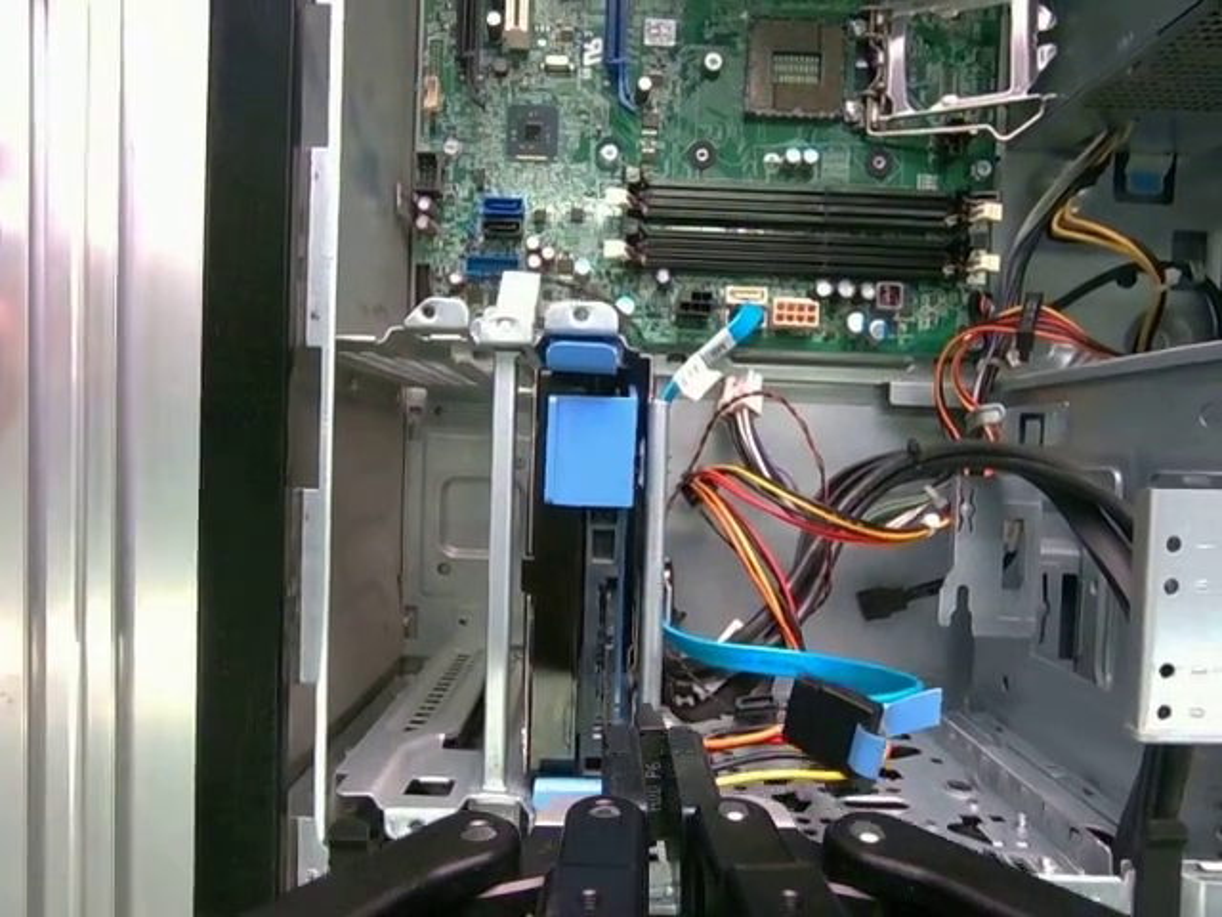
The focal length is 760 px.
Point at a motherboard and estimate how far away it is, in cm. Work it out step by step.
Location: (669, 157)
Edge pixels: (415, 179), (991, 179)
Size in the image = 991 − 415 = 576 px
Physical size ≈ 24.4 cm
Distance from the camera = focal length × physical size ÷ size in the image = 760 × 24.4 ÷ 576 = 32.2 cm
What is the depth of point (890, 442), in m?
0.34
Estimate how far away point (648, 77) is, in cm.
31.9
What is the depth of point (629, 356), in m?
0.19
